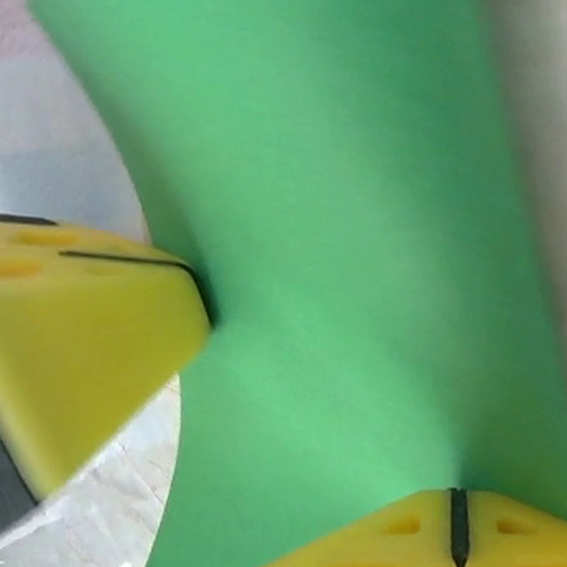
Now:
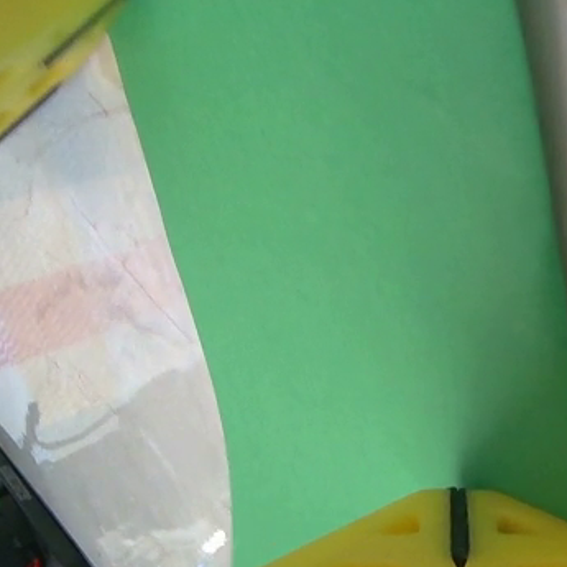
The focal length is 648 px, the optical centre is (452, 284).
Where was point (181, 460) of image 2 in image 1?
out of view
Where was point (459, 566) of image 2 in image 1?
on the gripper
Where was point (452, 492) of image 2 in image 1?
on the gripper
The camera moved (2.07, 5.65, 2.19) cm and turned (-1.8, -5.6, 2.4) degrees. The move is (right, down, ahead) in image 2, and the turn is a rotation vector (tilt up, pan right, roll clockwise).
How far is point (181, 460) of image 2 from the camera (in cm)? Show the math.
Same point in image 1: out of view, so can't triangulate
Depth by eye ≈ 17.8 cm
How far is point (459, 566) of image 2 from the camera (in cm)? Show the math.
Same point in image 1: it moves with the camera, so can't triangulate
Depth by eye ≈ 7.0 cm
